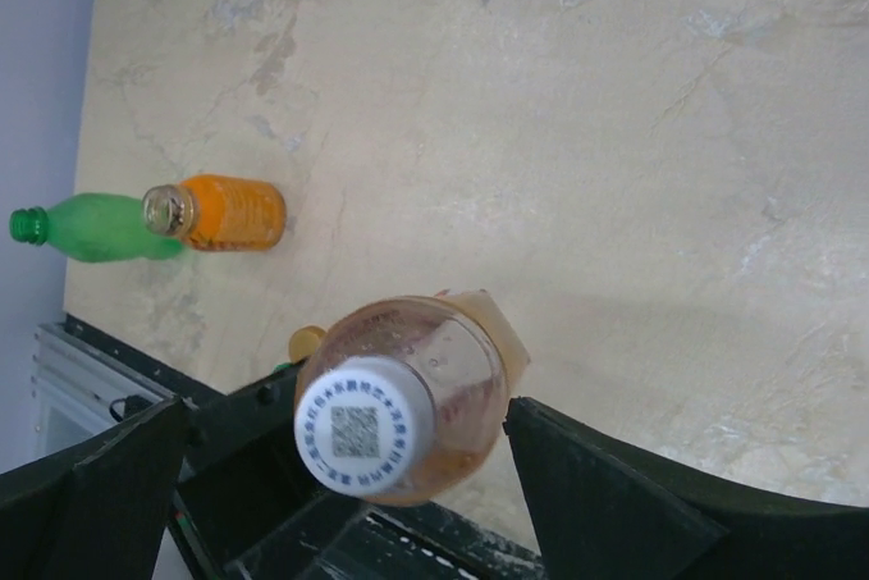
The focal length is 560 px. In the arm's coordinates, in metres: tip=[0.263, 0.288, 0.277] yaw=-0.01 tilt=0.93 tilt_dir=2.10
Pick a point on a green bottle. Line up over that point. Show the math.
Green bottle: at (91, 227)
Where the gripper would land: (346, 416)
Gap right in the image ~ -0.360 m
Gap up in the image ~ 0.089 m
Image right, in the arm's axes = (cos(yaw), sin(yaw)) = (cos(-0.01), sin(-0.01)) = (1.000, -0.010)
Image up, in the arm's axes = (-sin(yaw), cos(yaw)) = (0.010, 1.000)
Move = gap right * image right + gap up * image up = -0.360 * (1.000, -0.010) + 0.089 * (0.010, 1.000) = (-0.359, 0.093) m
Goal = tip + move = (0.263, 0.288) + (-0.359, 0.093) = (-0.096, 0.381) m
Length of the move = sqrt((-0.359)**2 + 0.093**2) = 0.371 m
Lined up to begin with (within 0.02 m)? 0.371 >= 0.02, so no
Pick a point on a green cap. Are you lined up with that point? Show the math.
Green cap: at (27, 218)
Where the gripper would land: (346, 416)
Gap right in the image ~ -0.374 m
Gap up in the image ~ 0.093 m
Image right, in the arm's axes = (cos(yaw), sin(yaw)) = (cos(-0.01), sin(-0.01)) = (1.000, -0.010)
Image up, in the arm's axes = (-sin(yaw), cos(yaw)) = (0.010, 1.000)
Move = gap right * image right + gap up * image up = -0.374 * (1.000, -0.010) + 0.093 * (0.010, 1.000) = (-0.373, 0.097) m
Goal = tip + move = (0.263, 0.288) + (-0.373, 0.097) = (-0.110, 0.385) m
Length of the move = sqrt((-0.373)**2 + 0.097**2) = 0.385 m
Lined up (within 0.02 m)? 0.385 >= 0.02, so no
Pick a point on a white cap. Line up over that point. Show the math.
White cap: at (366, 412)
Where the gripper would land: (346, 416)
Gap right in the image ~ 0.017 m
Gap up in the image ~ 0.006 m
Image right, in the arm's axes = (cos(yaw), sin(yaw)) = (cos(-0.01), sin(-0.01)) = (1.000, -0.010)
Image up, in the arm's axes = (-sin(yaw), cos(yaw)) = (0.010, 1.000)
Move = gap right * image right + gap up * image up = 0.017 * (1.000, -0.010) + 0.006 * (0.010, 1.000) = (0.017, 0.006) m
Goal = tip + move = (0.263, 0.288) + (0.017, 0.006) = (0.280, 0.294) m
Length of the move = sqrt(0.017**2 + 0.006**2) = 0.018 m
Lined up to begin with (within 0.02 m)? 0.018 < 0.02, so yes
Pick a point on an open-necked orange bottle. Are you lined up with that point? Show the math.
Open-necked orange bottle: at (215, 211)
Where the gripper would land: (346, 416)
Gap right in the image ~ -0.240 m
Gap up in the image ~ 0.095 m
Image right, in the arm's axes = (cos(yaw), sin(yaw)) = (cos(-0.01), sin(-0.01)) = (1.000, -0.010)
Image up, in the arm's axes = (-sin(yaw), cos(yaw)) = (0.010, 1.000)
Move = gap right * image right + gap up * image up = -0.240 * (1.000, -0.010) + 0.095 * (0.010, 1.000) = (-0.239, 0.097) m
Goal = tip + move = (0.263, 0.288) + (-0.239, 0.097) = (0.024, 0.385) m
Length of the move = sqrt((-0.239)**2 + 0.097**2) = 0.258 m
Lined up (within 0.02 m)? 0.258 >= 0.02, so no
